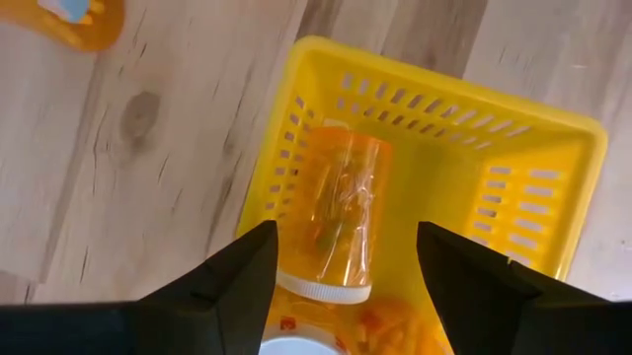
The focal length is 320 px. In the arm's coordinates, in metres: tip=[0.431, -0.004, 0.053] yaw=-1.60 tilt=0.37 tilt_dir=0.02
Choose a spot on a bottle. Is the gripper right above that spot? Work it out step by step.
Bottle: at (340, 219)
Where the gripper would land: (349, 224)
Error right in the picture ≈ -0.004 m
Error up in the picture ≈ 0.002 m
Picture right, in the arm's axes = (cos(yaw), sin(yaw)) = (cos(-1.60), sin(-1.60)) = (-0.029, -1.000)
Picture up, in the arm's axes = (-sin(yaw), cos(yaw)) = (1.000, -0.029)
Move = error right * picture right + error up * picture up = -0.004 * (-0.029, -1.000) + 0.002 * (1.000, -0.029) = (0.002, 0.004) m
Target = tip + move = (0.431, -0.004) + (0.002, 0.004) = (0.433, 0.000) m
Length of the move = sqrt(0.002^2 + 0.004^2) = 0.004 m
Lined up (within 0.02 m)? 0.004 < 0.02, so yes
